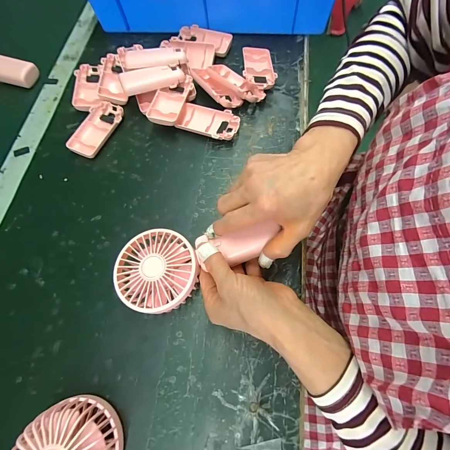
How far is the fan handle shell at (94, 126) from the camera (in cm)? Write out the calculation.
Edges: (113, 104), (77, 154)
Physical size ≈ 9.4 cm
Size in the image = √((113 − 77)² + (154 − 104)²) = 62 px
Focal length ≈ 260 px
Depth = focal length × physical size / size in the image = 260 × 9.4 / 62 = 39.4 cm
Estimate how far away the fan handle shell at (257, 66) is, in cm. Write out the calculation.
Edges: (261, 48), (261, 89)
Physical size ≈ 6.7 cm
Size in the image = 89 − 48 = 41 px
Depth = focal length × physical size / size in the image = 260 × 6.7 / 41 = 42.5 cm
